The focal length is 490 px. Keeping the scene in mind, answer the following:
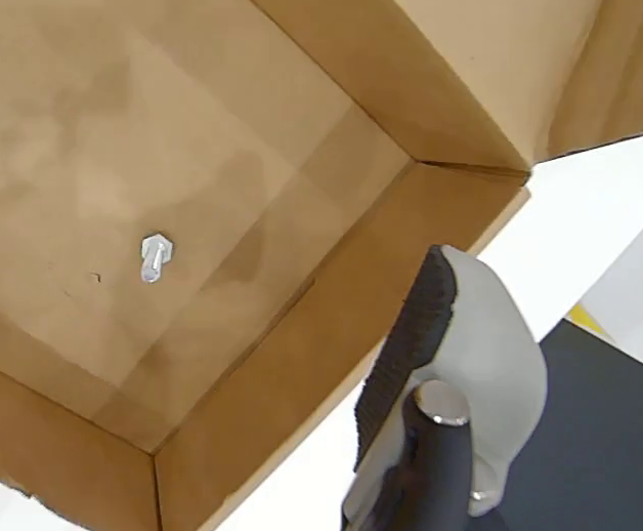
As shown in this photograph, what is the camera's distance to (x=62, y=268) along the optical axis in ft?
0.66

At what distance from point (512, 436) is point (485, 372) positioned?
12 millimetres

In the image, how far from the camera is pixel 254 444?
8.03 inches

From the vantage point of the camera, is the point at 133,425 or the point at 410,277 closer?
the point at 410,277

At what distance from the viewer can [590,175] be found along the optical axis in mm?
289

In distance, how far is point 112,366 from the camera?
0.23 meters

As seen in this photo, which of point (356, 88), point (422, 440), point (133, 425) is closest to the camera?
point (422, 440)

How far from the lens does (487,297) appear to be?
0.11m

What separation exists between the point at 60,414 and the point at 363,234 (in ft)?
0.56

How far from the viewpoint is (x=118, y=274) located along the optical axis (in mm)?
212

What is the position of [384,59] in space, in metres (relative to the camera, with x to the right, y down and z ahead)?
(0.020, -0.073, 0.184)

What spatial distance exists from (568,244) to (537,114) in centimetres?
12.8

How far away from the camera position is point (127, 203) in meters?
0.20

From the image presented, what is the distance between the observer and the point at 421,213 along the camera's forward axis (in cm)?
22.2

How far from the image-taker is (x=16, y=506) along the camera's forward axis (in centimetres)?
23.6

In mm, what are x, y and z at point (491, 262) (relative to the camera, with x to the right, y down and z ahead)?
(85, -1, 285)

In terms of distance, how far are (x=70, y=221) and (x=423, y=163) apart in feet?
0.53

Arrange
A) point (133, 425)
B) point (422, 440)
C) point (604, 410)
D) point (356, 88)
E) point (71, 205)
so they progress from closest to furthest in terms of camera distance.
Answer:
1. point (422, 440)
2. point (71, 205)
3. point (356, 88)
4. point (133, 425)
5. point (604, 410)

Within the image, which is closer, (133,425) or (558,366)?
(133,425)

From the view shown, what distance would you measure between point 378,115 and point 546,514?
845 millimetres

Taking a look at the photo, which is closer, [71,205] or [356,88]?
[71,205]

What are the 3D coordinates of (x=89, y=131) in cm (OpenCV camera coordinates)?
(-9.7, -5.6, 18.8)

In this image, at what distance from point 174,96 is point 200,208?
4.9 centimetres
